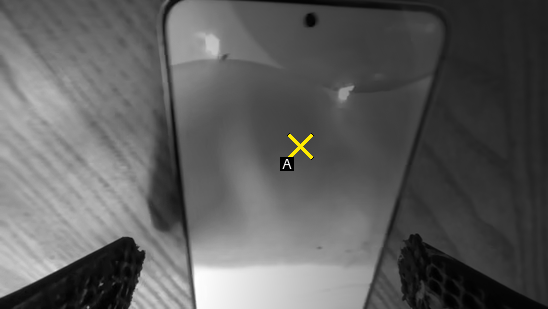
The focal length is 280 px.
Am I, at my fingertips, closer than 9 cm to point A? Yes.
